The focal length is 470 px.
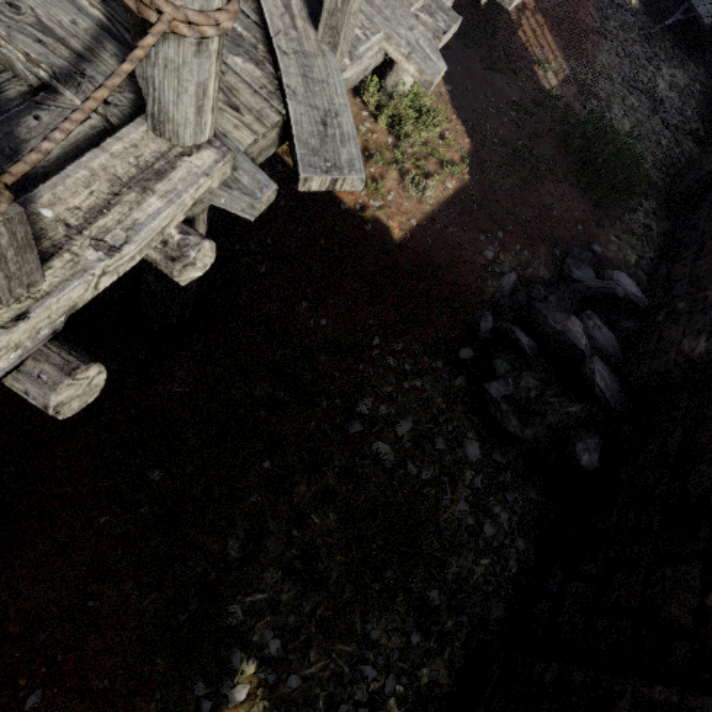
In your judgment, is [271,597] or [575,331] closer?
[271,597]

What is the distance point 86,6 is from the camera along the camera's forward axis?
2.94 metres

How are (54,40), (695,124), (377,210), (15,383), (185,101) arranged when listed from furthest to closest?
1. (695,124)
2. (377,210)
3. (54,40)
4. (185,101)
5. (15,383)

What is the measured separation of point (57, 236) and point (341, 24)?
2517 mm

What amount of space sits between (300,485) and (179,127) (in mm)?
3187

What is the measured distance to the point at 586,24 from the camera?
1034 centimetres

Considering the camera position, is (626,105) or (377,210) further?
(626,105)

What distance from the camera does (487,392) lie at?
5446 millimetres

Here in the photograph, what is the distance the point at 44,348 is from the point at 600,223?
27.4 feet

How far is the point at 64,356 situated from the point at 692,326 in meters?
6.19

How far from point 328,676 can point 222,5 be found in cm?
477

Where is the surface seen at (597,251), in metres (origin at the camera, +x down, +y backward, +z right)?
(-1.70, -7.44, 3.96)

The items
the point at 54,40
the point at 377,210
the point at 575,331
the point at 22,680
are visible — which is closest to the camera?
the point at 54,40

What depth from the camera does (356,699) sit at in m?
4.01

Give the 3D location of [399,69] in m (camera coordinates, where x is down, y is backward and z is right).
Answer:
(-3.84, -6.33, 0.61)

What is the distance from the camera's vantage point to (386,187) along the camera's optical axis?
6.41 meters

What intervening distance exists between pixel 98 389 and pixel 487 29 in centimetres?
953

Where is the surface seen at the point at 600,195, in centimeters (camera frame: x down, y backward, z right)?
(-280, -805, 432)

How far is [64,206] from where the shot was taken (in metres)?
2.37

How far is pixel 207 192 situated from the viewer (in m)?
2.78

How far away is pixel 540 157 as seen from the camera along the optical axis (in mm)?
7954

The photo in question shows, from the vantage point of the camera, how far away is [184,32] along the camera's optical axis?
2156 millimetres
